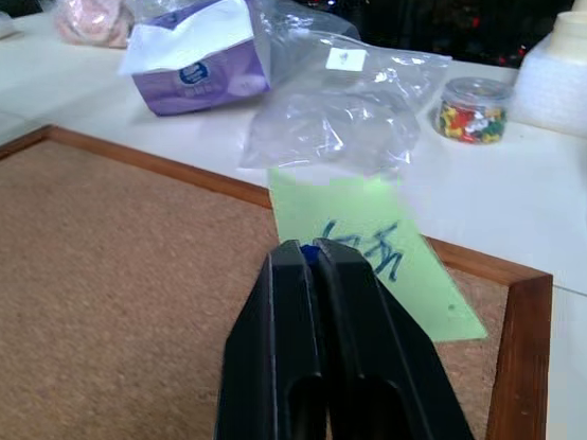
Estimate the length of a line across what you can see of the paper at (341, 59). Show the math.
True span: about 3.9 cm
Edge pixels: (327, 58), (364, 61)
Span in the image = sqrt((364 - 327)^2 + (61 - 58)^2) = 37 px
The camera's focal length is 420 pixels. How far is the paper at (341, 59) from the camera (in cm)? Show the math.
Depth = focal length * true span / span in the image = 420 * 3.9 / 37 = 44.3 cm
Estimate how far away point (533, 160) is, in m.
0.331
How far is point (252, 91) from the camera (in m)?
0.383
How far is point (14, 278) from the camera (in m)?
0.221
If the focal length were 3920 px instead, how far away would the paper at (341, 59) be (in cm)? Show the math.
Depth = focal length * true span / span in the image = 3920 * 3.9 / 37 = 413.2 cm
